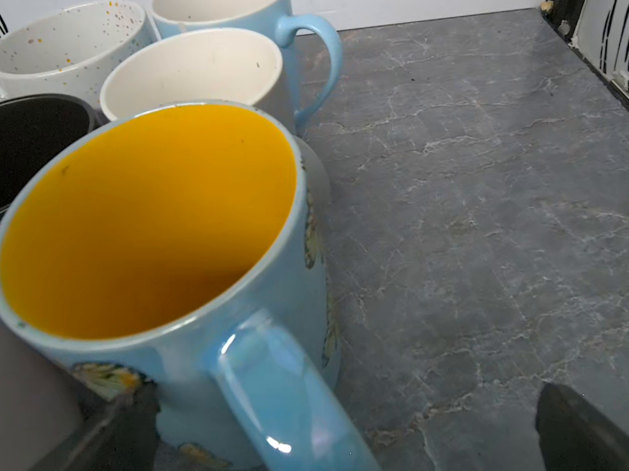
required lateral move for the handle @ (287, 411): Left
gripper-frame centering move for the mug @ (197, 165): Left 5.2 cm and up 2.8 cm
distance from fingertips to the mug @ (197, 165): 9.0 cm
